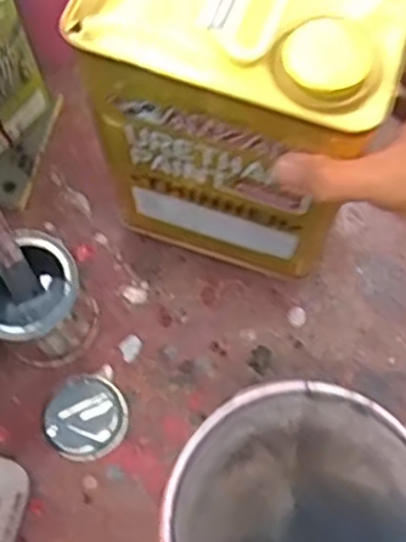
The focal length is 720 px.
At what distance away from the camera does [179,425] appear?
577 millimetres

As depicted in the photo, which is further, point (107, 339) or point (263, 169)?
point (107, 339)

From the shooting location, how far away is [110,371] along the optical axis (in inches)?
23.12

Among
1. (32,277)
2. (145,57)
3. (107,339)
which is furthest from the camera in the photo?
(107,339)

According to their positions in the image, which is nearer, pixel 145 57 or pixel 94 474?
pixel 145 57

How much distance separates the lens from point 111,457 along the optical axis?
56.6cm

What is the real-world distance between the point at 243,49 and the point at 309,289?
291mm

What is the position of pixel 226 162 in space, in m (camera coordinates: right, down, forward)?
(0.014, -0.064, 0.426)

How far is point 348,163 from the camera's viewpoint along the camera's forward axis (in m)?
0.374

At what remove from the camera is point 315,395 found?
283 millimetres

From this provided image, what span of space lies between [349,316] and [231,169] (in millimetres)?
225

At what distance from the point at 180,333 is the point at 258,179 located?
0.675 feet

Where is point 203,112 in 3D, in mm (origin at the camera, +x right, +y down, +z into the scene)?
(0, -84, 381)

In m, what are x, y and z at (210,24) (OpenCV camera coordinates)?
(0.004, -0.126, 0.365)

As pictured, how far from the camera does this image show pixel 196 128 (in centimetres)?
40.0

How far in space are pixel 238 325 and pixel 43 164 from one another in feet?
0.733

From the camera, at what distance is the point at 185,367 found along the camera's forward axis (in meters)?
0.589

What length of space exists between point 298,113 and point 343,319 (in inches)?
11.35

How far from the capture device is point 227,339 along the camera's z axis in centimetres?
59.6

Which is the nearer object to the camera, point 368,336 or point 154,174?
point 154,174

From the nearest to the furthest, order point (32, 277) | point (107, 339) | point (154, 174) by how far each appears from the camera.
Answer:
point (154, 174) → point (32, 277) → point (107, 339)

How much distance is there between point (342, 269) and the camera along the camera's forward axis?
24.27 inches

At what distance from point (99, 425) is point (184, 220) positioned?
17.1 centimetres
